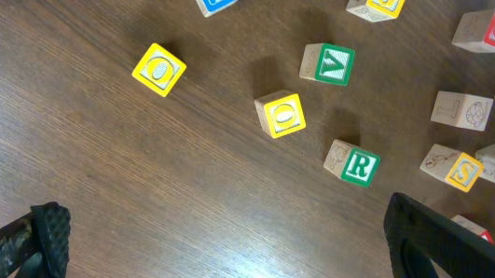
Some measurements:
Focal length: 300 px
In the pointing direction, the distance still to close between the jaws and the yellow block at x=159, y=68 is 14.8cm.
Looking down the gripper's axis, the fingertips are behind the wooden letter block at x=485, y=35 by 19.2cm.
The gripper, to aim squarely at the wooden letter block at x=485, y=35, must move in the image up.
